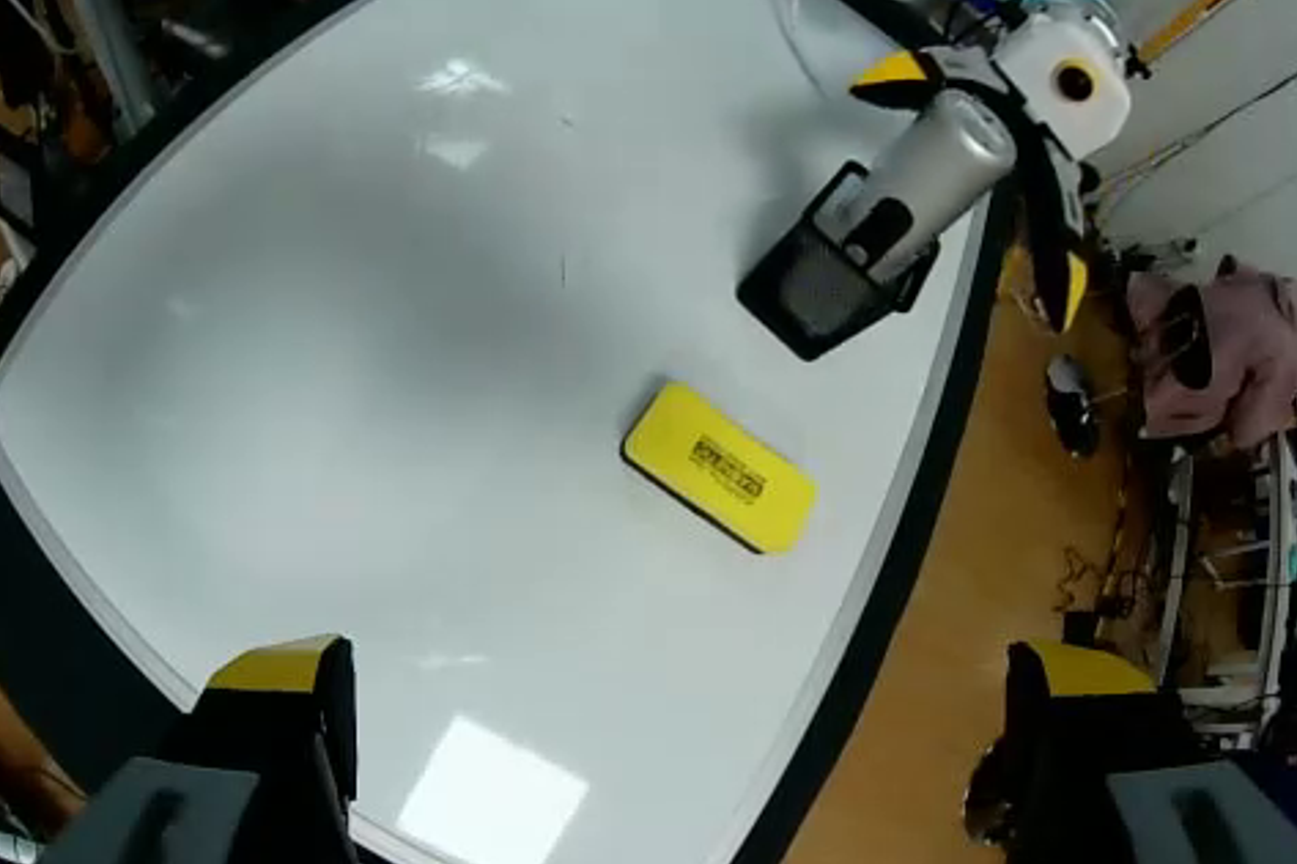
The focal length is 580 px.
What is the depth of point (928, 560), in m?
1.329
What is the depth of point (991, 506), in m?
1.444
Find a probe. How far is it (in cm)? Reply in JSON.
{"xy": [922, 193], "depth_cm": 26.1}
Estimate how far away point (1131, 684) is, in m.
0.063
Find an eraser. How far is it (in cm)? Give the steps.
Location: (722, 464)
Opposite edges: (640, 412), (805, 530)
Apparent size = √((805 − 640)² + (530 − 412)²) = 203 px
Actual size ≈ 11.4 cm
Depth = focal length × actual size / apparent size = 580 × 11.4 / 203 = 32.6 cm
